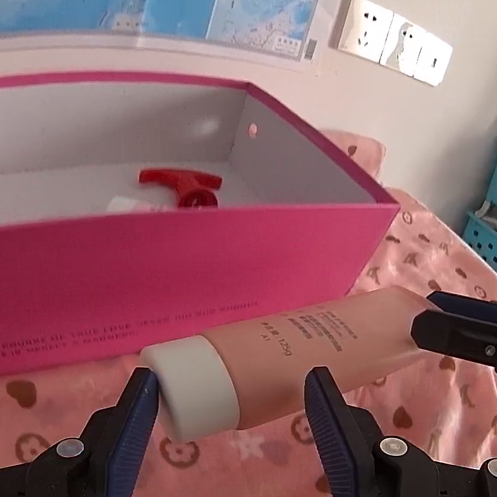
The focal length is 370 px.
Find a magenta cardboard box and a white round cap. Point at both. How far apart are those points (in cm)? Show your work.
Magenta cardboard box: pixel (31, 271), depth: about 14.9 cm
White round cap: pixel (199, 394), depth: about 11.8 cm
Offset across the image: about 8.9 cm
Depth offset = 14.9 - 11.8 = 3.1 cm
Distance = sqrt(offset across the image^2 + depth offset^2) = sqrt(8.9^2 + 3.1^2) = 9.4 cm
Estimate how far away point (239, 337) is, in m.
0.139
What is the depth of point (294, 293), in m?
0.256
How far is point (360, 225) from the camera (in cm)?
23.2
